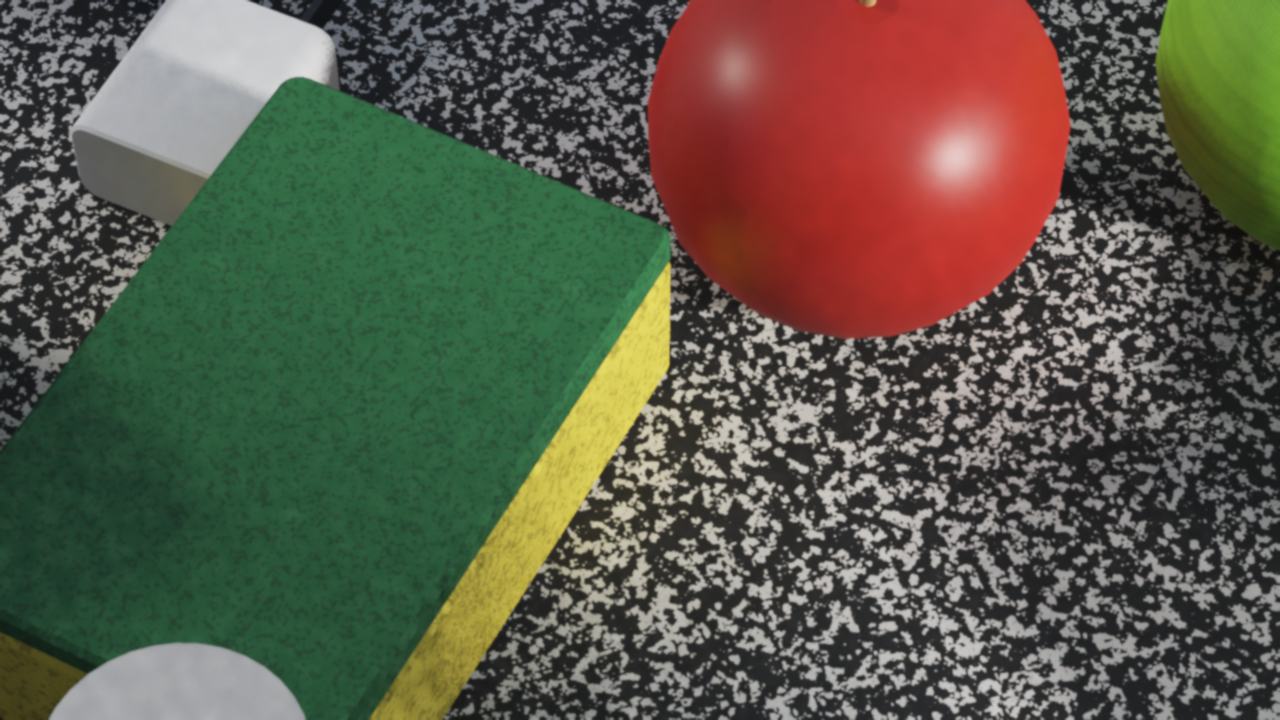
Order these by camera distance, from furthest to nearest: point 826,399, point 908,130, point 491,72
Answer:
point 491,72 > point 826,399 > point 908,130

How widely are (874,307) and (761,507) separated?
37 millimetres

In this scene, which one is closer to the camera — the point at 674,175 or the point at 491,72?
the point at 674,175

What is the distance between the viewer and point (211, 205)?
1.788 ft

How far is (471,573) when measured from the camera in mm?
515

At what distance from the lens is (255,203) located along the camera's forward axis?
0.545 m

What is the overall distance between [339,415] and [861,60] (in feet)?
0.308

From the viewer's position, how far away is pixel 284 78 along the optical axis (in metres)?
0.582

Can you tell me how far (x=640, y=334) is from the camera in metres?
0.546

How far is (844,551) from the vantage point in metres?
0.550

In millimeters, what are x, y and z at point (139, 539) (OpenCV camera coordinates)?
(-72, 26, 509)

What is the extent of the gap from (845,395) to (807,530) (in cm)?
2.7

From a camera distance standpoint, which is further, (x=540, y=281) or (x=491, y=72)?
(x=491, y=72)

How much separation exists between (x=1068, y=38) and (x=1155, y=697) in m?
0.131

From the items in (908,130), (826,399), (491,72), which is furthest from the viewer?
(491,72)

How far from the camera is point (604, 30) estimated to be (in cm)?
61.2

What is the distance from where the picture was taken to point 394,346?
1.737 feet

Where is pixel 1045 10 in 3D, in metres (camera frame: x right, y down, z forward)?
(0.070, -0.060, 0.615)

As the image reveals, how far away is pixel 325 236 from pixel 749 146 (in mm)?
66

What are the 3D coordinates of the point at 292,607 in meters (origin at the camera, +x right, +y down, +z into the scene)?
(-0.049, 0.035, 0.503)

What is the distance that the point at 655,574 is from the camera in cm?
54.8

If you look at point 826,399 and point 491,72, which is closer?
point 826,399

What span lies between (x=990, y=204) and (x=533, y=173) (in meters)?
0.071
